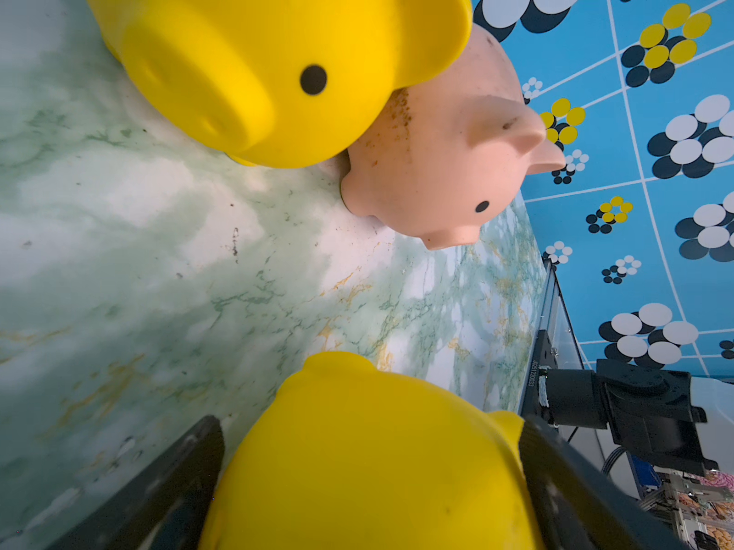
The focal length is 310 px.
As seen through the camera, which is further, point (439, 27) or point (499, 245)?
point (499, 245)

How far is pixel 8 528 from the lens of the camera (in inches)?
2.95

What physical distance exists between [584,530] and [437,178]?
0.414 ft

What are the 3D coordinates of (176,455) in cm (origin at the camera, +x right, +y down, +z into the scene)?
(-4.8, 4.3, 8.0)

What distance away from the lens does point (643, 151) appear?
50.5 cm

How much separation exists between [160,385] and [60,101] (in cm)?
8.7

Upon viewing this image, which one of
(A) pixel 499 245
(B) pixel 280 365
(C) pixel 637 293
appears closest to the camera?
(B) pixel 280 365

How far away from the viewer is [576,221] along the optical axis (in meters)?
0.599

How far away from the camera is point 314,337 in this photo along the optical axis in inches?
5.97

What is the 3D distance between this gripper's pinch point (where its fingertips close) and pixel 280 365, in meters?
0.054

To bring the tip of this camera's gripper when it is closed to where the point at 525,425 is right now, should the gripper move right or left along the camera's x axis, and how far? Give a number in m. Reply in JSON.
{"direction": "right", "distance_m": 0.047}

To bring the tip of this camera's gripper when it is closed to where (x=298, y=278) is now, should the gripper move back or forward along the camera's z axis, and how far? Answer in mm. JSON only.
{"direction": "forward", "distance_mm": 51}

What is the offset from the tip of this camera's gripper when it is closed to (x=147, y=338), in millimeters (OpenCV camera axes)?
(-70, -27, 2)

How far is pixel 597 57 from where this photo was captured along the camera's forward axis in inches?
19.05

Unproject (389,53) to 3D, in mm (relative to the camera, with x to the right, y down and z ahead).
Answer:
(7, -61, 88)

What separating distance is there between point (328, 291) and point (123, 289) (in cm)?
8.8

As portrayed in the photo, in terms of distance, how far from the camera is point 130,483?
0.227 ft

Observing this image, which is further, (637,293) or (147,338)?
(637,293)

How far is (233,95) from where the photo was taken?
8.3cm

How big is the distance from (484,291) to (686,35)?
1.566 feet

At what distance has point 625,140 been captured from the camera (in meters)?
0.509

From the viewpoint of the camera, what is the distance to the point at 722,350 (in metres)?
0.575

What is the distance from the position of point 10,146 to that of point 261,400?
0.106 metres

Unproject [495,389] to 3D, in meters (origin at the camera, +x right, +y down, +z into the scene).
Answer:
(0.129, 0.107, 0.317)

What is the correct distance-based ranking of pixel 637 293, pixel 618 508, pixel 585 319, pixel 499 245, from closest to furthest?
1. pixel 618 508
2. pixel 499 245
3. pixel 637 293
4. pixel 585 319

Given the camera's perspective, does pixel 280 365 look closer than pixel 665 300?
Yes

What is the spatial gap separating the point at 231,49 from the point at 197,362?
93 mm
